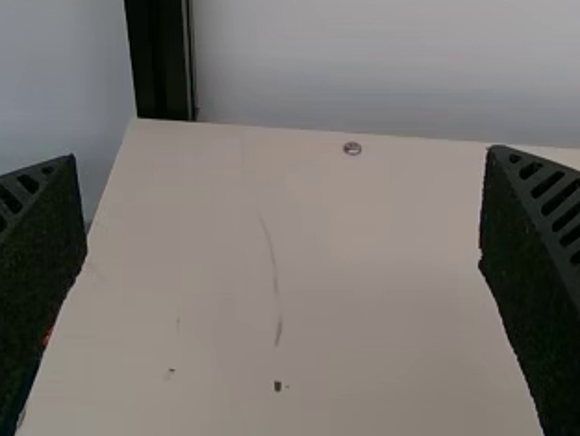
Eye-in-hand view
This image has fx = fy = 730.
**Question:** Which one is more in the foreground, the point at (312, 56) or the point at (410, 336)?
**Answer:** The point at (410, 336).

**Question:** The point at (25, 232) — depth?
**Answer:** Approximately 11.5 centimetres.

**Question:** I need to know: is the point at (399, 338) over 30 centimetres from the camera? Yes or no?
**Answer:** Yes.

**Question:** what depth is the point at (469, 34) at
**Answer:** Approximately 53.3 centimetres.

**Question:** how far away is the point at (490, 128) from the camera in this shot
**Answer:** Approximately 59.4 centimetres.

